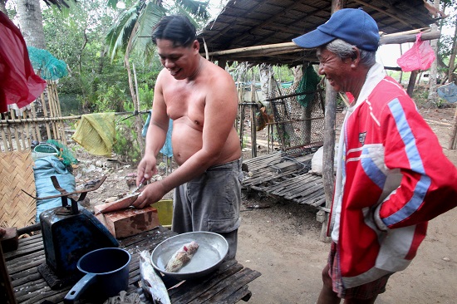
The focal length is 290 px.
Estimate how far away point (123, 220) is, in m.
1.77
